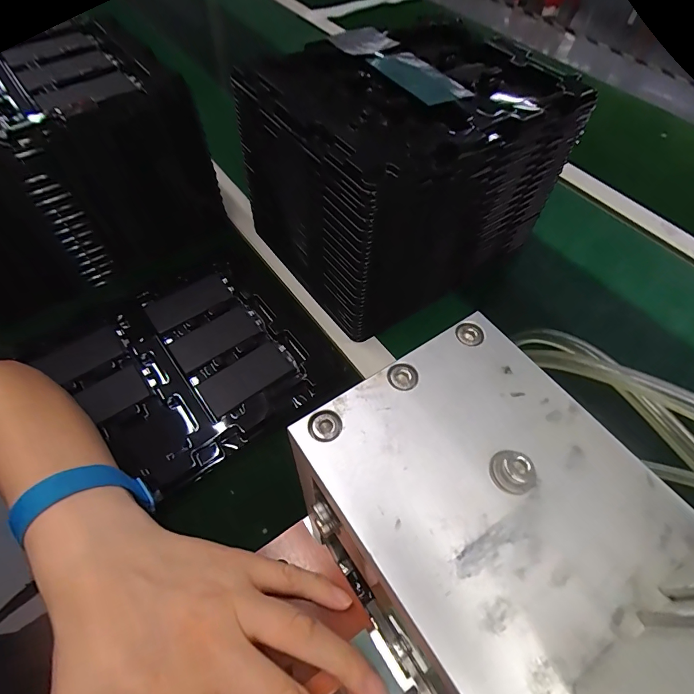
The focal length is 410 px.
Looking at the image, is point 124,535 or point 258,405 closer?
point 124,535

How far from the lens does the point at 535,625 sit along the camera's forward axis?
95 mm

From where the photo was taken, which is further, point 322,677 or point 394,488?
point 322,677

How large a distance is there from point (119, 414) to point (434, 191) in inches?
13.15

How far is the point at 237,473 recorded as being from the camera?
1.157 ft

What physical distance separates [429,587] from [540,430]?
0.055m

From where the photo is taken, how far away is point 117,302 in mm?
430

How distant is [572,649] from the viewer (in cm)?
9.3

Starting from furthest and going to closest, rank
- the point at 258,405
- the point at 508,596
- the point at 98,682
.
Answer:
the point at 258,405 > the point at 98,682 > the point at 508,596

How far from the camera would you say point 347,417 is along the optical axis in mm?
122

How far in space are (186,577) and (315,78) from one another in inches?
15.52

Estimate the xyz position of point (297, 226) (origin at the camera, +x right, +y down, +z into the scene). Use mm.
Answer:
(-62, -150, 508)

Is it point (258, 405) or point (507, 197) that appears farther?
point (507, 197)

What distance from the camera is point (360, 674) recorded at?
0.178 m

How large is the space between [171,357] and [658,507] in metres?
0.385

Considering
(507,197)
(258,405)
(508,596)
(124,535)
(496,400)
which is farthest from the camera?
(507,197)

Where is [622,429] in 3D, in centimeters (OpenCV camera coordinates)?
(11.9, 3.6, 17.7)

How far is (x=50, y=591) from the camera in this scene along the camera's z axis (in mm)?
189

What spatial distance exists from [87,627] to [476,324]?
208 millimetres

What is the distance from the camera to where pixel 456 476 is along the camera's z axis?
0.114 metres

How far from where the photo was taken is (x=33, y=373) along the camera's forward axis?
33.1cm

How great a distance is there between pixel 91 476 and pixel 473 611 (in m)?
0.224

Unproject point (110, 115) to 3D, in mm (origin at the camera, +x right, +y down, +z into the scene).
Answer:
(-238, -233, 410)
